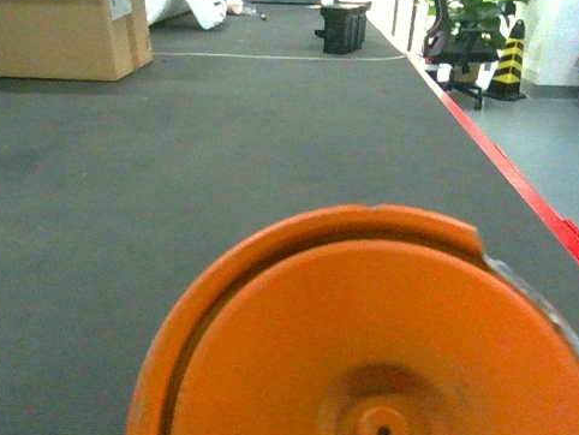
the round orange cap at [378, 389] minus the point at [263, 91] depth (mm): -1059
